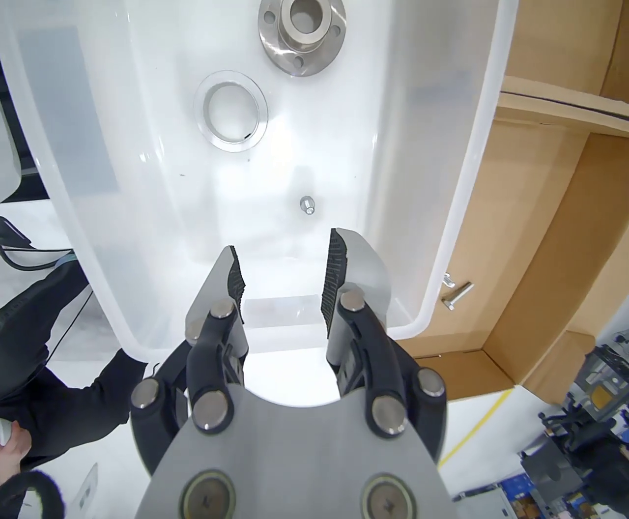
Q1. Length of the straight line joining pixel (195, 221) and the bolt near (456, 296)?
Options: 298 millimeters | 486 millimeters
A1. 298 millimeters

Q2. How much distance lies between the small nut near (307, 204) and pixel (331, 16), point to point?
Options: 121 millimeters | 263 millimeters | 568 millimeters
A2. 121 millimeters

Q3. Kindly provide the distance between the flanged hub near (302, 35) and pixel (269, 30).
Options: 6 millimeters | 27 millimeters | 13 millimeters | 55 millimeters
A3. 27 millimeters

Q4. Is the bolt near (456, 296) less than 460 millimeters out from the lens?
Options: Yes | No
A4. Yes

